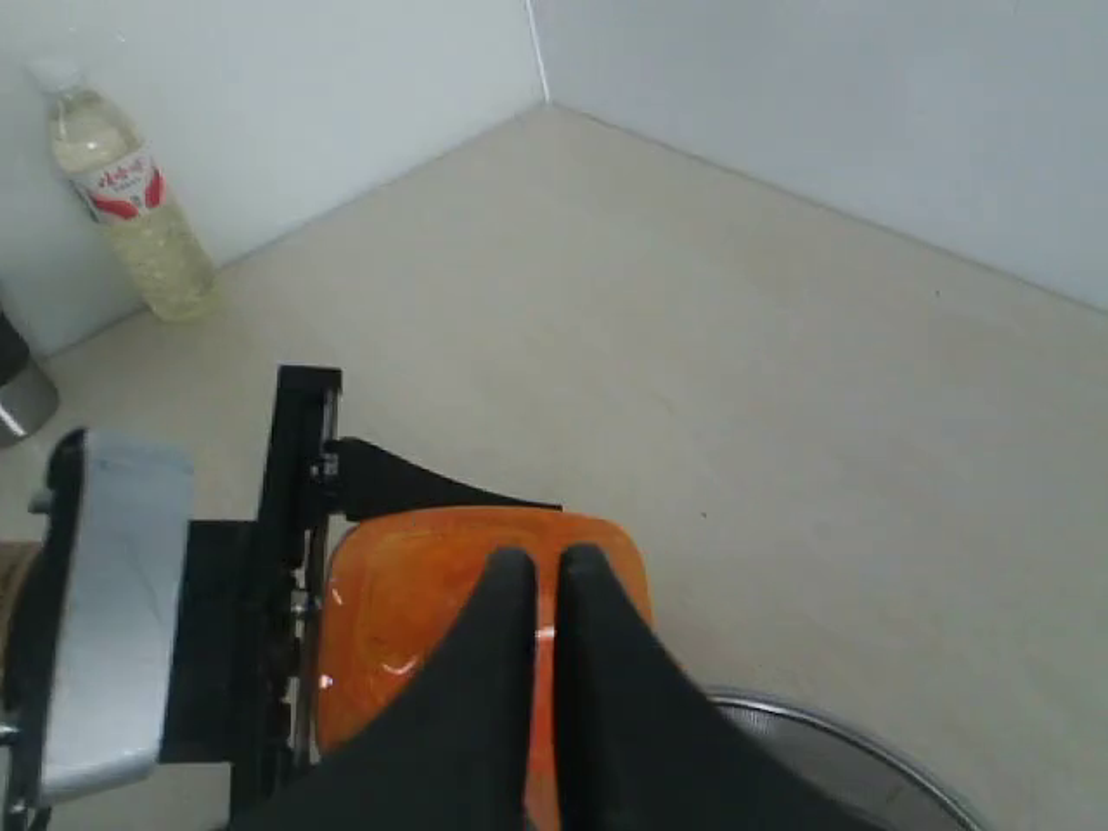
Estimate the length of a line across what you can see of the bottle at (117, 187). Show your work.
Physical size ≈ 5.8 cm
Endpoints: (87, 207), (155, 164)
Apparent size = √((155 − 87)² + (207 − 164)²) = 80 px
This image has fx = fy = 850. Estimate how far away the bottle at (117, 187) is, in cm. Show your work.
Distance from the camera = focal length × physical size / apparent size = 850 × 5.8 / 80 = 61.6 cm
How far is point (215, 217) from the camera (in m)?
0.753
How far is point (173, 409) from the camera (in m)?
0.649
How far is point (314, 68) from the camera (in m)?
0.741
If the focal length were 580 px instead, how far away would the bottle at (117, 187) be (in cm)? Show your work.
Distance from the camera = focal length × physical size / apparent size = 580 × 5.8 / 80 = 42.0 cm
